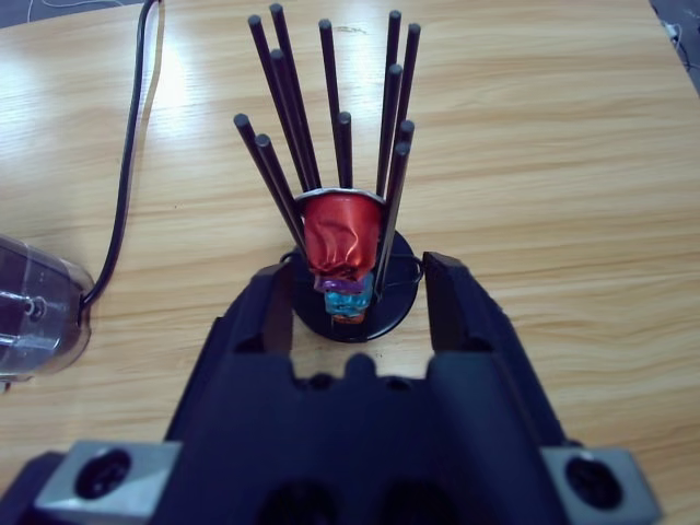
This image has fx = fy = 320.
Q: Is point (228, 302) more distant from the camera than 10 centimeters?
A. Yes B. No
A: A.
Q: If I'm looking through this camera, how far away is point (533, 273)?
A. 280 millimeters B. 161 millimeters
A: A.
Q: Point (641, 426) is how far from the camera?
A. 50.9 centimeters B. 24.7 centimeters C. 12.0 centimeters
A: B.
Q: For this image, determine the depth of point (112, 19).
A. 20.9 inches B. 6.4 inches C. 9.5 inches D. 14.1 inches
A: D.
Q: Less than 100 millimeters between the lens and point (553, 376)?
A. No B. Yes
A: A.
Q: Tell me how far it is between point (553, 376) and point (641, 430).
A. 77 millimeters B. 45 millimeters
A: A.
